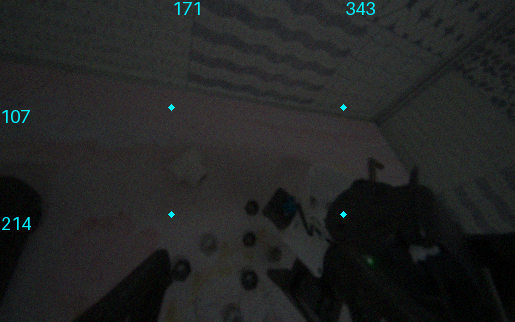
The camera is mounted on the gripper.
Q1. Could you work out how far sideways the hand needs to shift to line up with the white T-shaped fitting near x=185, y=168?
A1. 120 mm left

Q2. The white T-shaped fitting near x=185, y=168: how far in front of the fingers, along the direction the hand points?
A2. 209 mm

